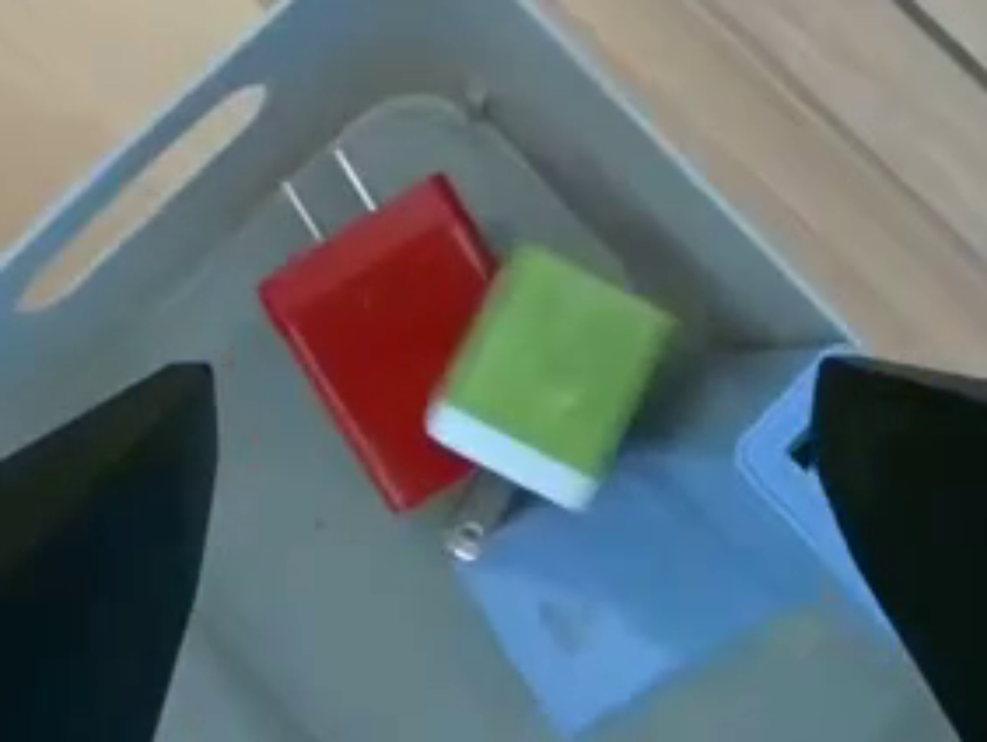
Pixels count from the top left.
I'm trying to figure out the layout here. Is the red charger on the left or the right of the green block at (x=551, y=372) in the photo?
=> left
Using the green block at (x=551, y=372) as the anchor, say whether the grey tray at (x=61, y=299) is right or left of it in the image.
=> left
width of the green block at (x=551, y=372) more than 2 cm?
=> yes
